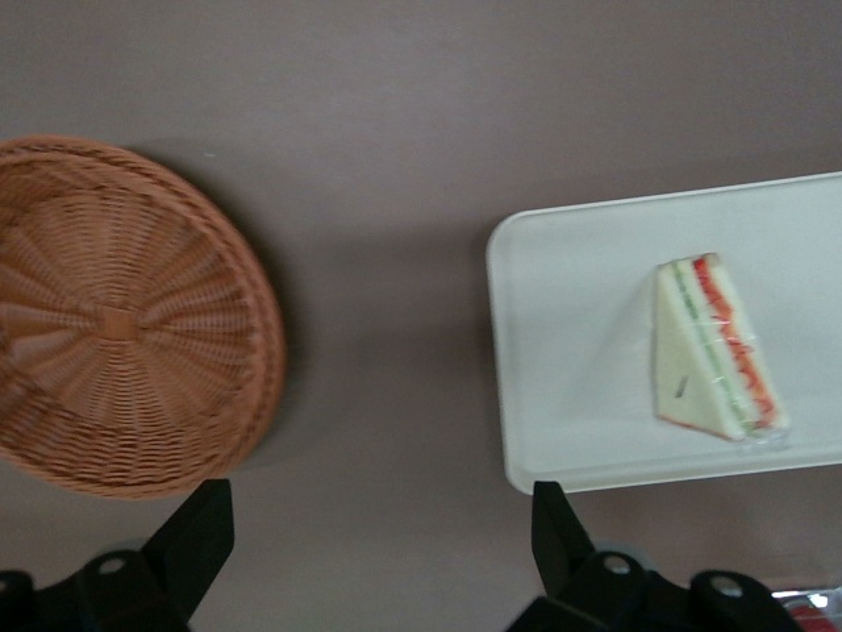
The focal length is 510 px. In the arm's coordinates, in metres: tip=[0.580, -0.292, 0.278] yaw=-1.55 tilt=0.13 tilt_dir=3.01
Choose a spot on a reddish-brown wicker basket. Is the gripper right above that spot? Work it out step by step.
Reddish-brown wicker basket: at (145, 352)
Going straight down, the gripper lands at: (414, 290)
Gap right in the image: about -0.232 m
Gap up in the image: about -0.049 m
Image right, in the arm's axes = (cos(yaw), sin(yaw)) = (cos(-1.55), sin(-1.55)) = (0.021, -1.000)
Image up, in the arm's axes = (-sin(yaw), cos(yaw)) = (1.000, 0.021)
Move = gap right * image right + gap up * image up = -0.232 * (0.021, -1.000) + (-0.049) * (1.000, 0.021) = (-0.054, 0.231) m
Goal = tip + move = (0.580, -0.292) + (-0.054, 0.231) = (0.526, -0.061) m
Distance to move = sqrt((-0.054)^2 + 0.231^2) = 0.237 m
Lined up (within 0.02 m)? 0.237 >= 0.02, so no
